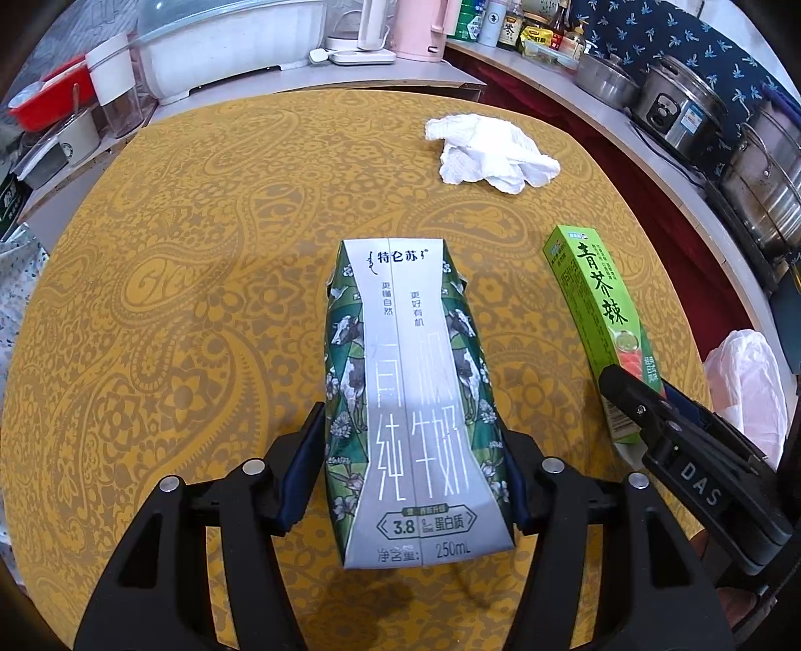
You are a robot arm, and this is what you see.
Q: Would the box @ 415,464 make it through a 0.02 m-wide passage? Yes or no?
A: no
Q: quick check: the box @ 415,464 or the white tissue @ 482,147 closer to cam? Answer in a sentence.
A: That's the box.
Q: I want to know how far the white tissue @ 482,147 is from the box @ 415,464. Tell me briefly.
A: About 0.255 m apart.
